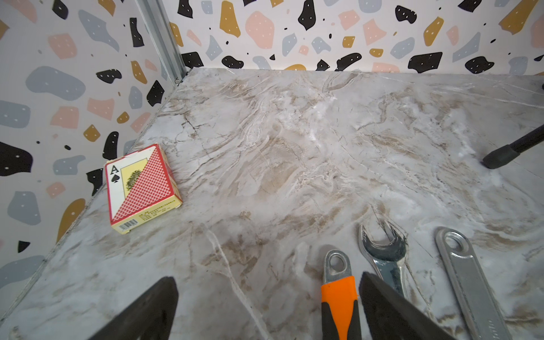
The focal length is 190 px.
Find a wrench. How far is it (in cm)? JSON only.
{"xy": [386, 256], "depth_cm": 17.1}
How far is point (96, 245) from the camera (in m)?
0.19
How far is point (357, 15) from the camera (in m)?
0.34
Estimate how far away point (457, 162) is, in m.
0.24
